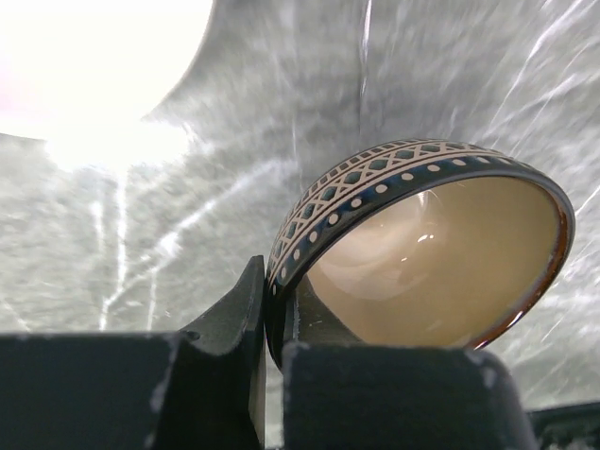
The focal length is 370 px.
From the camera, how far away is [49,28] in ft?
0.507

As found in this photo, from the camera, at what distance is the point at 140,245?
0.221 meters

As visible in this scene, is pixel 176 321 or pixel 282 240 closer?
pixel 282 240

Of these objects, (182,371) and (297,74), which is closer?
(182,371)

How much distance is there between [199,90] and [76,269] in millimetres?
136

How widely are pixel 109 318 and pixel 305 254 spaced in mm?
203

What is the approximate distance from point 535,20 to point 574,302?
0.240 metres

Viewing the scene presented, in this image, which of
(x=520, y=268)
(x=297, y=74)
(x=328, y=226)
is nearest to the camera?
(x=328, y=226)

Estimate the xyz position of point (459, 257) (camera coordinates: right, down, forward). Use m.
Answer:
(0.075, 0.015, 0.172)

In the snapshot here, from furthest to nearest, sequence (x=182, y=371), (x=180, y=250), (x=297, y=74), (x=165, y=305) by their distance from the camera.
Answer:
1. (x=165, y=305)
2. (x=180, y=250)
3. (x=297, y=74)
4. (x=182, y=371)

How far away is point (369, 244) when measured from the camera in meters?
0.181

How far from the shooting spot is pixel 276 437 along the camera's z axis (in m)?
0.077

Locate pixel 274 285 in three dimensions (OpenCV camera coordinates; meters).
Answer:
(-0.008, 0.018, 0.112)

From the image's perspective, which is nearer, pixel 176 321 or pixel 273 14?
pixel 273 14

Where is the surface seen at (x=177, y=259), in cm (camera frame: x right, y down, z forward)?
(-7.7, 2.2, 23.0)

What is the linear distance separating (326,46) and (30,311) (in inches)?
9.54

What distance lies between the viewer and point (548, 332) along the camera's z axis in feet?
1.080

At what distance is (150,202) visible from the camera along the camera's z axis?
0.207m

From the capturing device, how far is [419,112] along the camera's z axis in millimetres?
200

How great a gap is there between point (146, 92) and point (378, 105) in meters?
0.120

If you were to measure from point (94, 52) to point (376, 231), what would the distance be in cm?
14.5

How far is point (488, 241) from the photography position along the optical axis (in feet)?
0.532

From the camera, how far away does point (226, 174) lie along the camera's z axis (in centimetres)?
20.4
